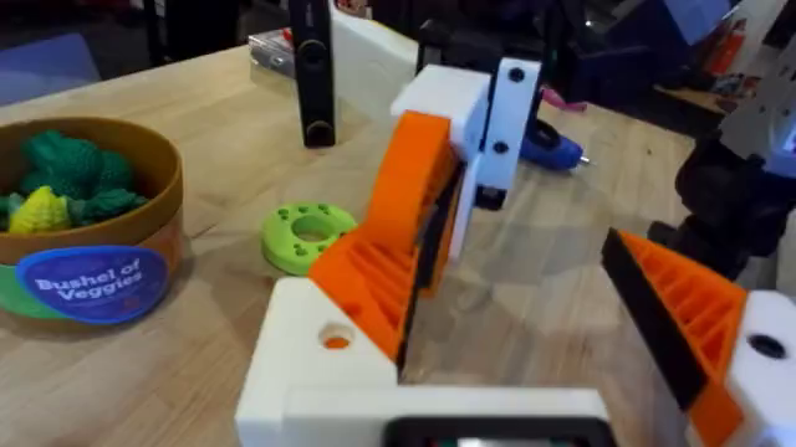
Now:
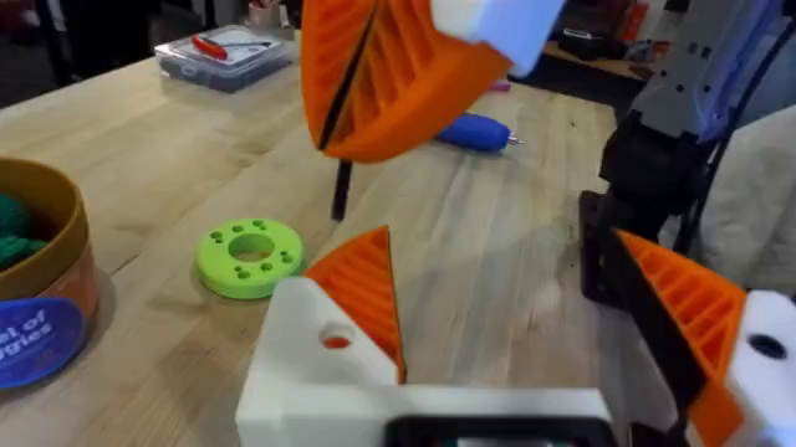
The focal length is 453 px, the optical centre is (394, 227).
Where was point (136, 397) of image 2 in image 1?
[203, 352]
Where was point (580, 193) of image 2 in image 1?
[650, 222]
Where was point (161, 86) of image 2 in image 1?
[250, 73]
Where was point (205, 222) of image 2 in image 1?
[277, 201]
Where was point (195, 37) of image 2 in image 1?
[286, 31]
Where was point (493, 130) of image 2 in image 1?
[565, 149]
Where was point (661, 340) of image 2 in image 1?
on the gripper
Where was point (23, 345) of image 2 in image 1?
[117, 287]
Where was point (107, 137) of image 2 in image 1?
[199, 114]
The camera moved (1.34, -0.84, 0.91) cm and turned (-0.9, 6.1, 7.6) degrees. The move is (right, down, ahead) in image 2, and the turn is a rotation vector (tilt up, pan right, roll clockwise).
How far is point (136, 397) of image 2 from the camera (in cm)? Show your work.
Match in image 1: (203, 352)
Lens distortion: small
With the camera's turn undone = (203, 352) rotated by (0.9, -6.1, -7.6) degrees = (164, 379)
Shift in x = 164 - 136 = 28 px
Pixels from centre = 164 - 394 = -230 px
Depth = (focal length * move right - pixels from centre * move ahead) / shift = (453 * 1.34 - (-230) * 0.91) / 28 = (607.02 - (-209.3)) / 28 = 816.32 / 28 = 29.2 cm
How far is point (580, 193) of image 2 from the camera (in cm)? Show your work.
Match in image 1: (650, 222)
Lens distortion: small
With the camera's turn undone = (650, 222) rotated by (0.9, -6.1, -7.6) degrees = (587, 186)
Shift in x = 587 - 580 = 7 px, too small to triangulate
Depth ≈ 58.2 cm
